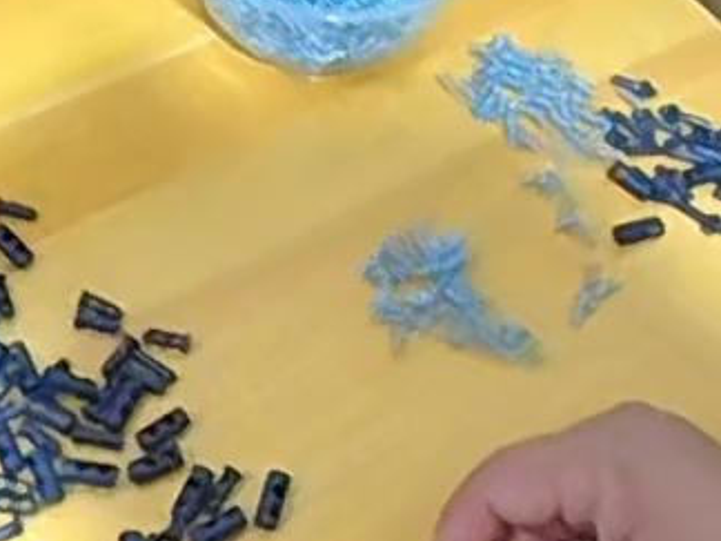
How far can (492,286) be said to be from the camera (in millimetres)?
491

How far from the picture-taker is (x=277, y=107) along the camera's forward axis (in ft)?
1.672

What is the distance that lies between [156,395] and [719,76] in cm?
27.8

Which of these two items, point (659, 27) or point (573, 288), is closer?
point (573, 288)

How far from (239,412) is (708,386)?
6.58 inches

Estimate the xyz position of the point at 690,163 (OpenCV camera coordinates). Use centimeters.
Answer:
(13.1, -4.3, 53.3)

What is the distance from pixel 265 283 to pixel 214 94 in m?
0.087

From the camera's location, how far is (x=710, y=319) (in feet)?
1.626

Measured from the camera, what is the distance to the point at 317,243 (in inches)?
19.13

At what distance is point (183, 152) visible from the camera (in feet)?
1.622

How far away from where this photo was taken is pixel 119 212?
478 millimetres

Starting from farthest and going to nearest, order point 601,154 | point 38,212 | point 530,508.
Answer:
1. point 601,154
2. point 38,212
3. point 530,508

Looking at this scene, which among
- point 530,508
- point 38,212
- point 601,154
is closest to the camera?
point 530,508

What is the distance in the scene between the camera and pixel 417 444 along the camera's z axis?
0.448 metres

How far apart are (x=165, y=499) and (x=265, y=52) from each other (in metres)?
0.190

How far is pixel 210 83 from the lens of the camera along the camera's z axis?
0.515m

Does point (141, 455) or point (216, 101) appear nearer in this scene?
point (141, 455)

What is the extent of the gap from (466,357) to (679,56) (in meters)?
0.181

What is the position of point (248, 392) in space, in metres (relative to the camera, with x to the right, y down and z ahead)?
(-0.039, 0.042, 0.449)

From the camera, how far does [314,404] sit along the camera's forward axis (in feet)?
1.478

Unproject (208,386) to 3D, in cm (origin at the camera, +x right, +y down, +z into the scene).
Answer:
(-5.3, 4.0, 44.8)

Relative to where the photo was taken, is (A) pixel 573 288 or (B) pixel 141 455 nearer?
(B) pixel 141 455

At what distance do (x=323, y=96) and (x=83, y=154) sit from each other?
0.097 m
